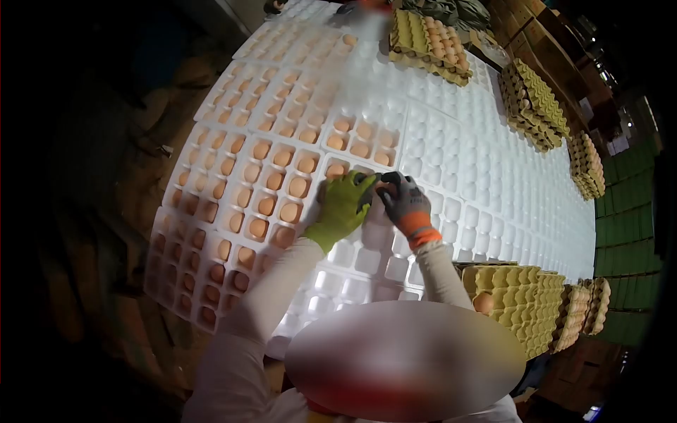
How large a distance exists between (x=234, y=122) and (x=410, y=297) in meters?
0.637

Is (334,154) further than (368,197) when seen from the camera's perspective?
Yes

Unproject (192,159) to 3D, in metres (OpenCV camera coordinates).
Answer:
(-0.375, -0.115, 0.448)

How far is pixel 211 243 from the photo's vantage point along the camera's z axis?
1.347 ft

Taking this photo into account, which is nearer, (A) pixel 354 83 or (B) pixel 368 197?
(B) pixel 368 197

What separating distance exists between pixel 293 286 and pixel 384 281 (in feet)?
0.707

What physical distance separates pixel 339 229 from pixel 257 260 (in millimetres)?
192

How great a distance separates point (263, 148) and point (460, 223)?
522 mm

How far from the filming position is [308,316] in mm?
410

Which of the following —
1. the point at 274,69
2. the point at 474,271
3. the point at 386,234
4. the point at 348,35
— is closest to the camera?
the point at 474,271

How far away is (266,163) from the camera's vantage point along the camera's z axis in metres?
0.457

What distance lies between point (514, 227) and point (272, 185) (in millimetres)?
718

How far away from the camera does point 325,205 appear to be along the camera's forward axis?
393 millimetres

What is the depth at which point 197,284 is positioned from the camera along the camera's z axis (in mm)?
385

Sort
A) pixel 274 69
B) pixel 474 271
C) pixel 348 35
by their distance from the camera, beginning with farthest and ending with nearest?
1. pixel 348 35
2. pixel 274 69
3. pixel 474 271

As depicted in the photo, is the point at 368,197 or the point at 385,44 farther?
the point at 385,44

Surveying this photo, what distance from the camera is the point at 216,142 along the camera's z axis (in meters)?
0.472

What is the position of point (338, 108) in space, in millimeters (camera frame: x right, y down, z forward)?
(-3, -244, 511)

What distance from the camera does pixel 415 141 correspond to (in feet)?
1.678

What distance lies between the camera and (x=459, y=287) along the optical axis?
11.22 inches

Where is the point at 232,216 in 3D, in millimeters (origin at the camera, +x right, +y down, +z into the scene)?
(-249, 27, 460)

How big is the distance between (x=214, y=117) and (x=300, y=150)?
0.896ft

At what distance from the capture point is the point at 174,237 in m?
0.404
